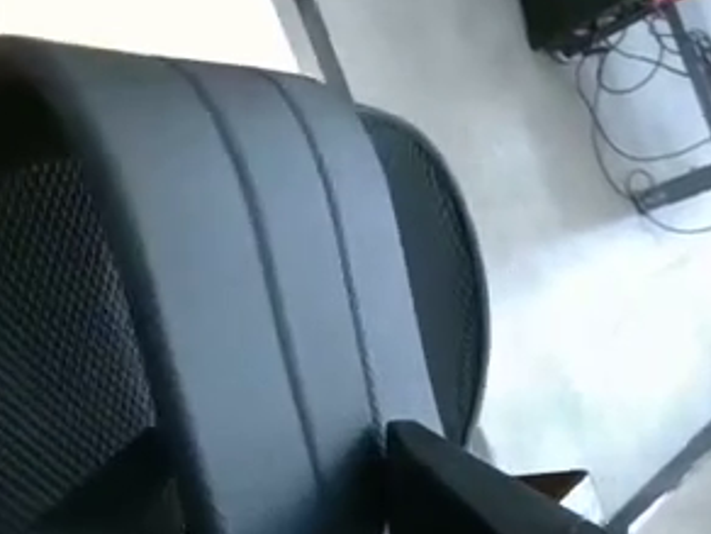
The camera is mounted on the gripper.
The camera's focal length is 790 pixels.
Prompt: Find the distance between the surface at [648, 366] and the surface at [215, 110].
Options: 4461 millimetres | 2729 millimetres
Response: 2729 millimetres

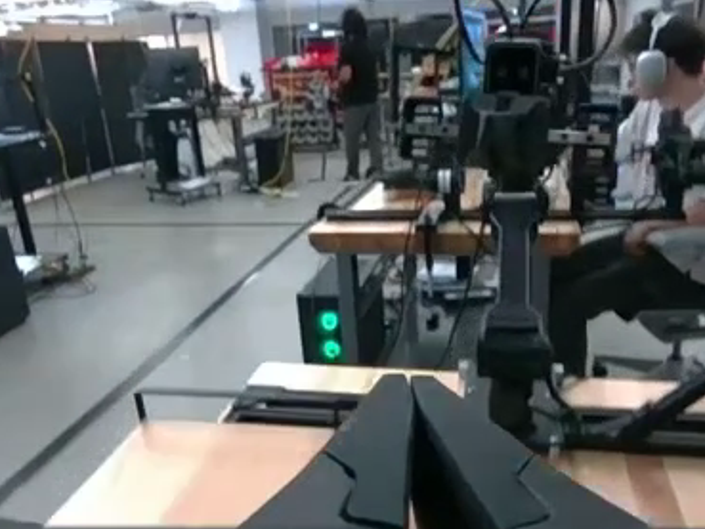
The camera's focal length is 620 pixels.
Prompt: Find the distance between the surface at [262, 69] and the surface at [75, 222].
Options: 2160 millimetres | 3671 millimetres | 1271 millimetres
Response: 2160 millimetres

